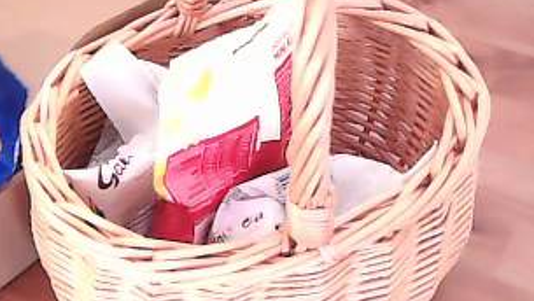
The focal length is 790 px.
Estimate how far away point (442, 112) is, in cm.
36.9
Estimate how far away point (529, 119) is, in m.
0.507
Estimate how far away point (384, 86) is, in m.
0.410
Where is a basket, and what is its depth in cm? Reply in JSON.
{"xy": [298, 298], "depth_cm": 32.9}
